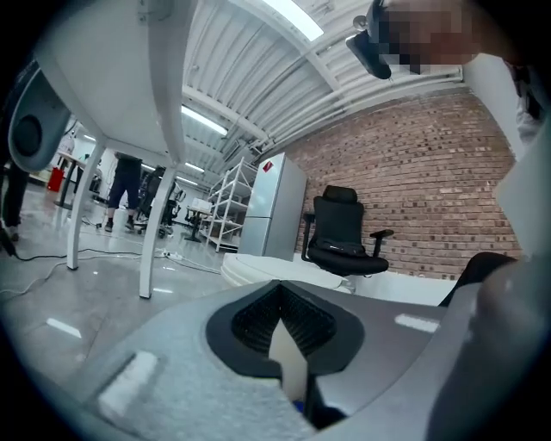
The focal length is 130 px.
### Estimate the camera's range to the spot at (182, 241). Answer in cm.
214.5 centimetres.

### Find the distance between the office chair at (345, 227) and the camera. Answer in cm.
109.7 centimetres.

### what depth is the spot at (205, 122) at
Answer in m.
2.205 metres.

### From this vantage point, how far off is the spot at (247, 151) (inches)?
125.8 inches.

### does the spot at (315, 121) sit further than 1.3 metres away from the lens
Yes.

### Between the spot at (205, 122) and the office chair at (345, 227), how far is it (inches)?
125.3 inches.

